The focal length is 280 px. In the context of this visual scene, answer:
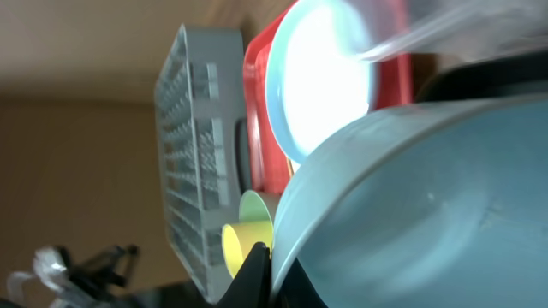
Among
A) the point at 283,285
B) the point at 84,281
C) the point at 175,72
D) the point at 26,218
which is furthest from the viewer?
the point at 26,218

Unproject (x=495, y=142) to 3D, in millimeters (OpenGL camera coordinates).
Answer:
(90, 4, -110)

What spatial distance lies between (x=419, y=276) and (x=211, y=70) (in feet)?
1.42

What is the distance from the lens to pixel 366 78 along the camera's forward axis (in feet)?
0.77

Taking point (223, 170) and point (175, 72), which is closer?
point (223, 170)

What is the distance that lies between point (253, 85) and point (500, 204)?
0.39m

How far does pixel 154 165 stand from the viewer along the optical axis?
1009mm

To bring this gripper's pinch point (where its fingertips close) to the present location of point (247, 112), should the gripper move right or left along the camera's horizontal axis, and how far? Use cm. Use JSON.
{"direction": "left", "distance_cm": 4.1}

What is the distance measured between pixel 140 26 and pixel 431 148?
751mm

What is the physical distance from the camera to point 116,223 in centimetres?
94.8

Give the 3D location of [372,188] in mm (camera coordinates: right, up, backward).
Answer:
(47, -17, -130)

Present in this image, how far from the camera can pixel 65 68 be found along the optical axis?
80.1cm

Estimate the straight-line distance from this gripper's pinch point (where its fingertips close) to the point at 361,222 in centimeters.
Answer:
5.7

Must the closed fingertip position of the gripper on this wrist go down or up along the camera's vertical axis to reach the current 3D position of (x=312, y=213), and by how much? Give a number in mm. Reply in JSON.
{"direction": "up", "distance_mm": 19}

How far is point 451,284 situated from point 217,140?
0.40 meters

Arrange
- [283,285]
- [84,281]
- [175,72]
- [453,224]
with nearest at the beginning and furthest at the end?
[283,285] < [453,224] < [84,281] < [175,72]

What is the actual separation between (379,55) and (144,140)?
3.138ft

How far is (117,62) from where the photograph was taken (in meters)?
0.81

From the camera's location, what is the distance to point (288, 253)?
70 millimetres

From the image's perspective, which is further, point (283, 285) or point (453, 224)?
point (453, 224)

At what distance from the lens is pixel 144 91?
3.241ft

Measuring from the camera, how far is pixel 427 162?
124mm

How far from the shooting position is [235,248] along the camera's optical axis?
1.247ft

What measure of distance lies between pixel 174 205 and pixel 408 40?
0.77 metres

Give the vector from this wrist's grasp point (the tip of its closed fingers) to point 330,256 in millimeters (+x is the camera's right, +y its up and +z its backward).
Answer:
(28, -14, -37)

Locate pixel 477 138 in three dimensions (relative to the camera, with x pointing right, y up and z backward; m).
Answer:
(0.084, 0.006, -0.112)

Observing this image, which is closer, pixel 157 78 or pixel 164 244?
pixel 157 78
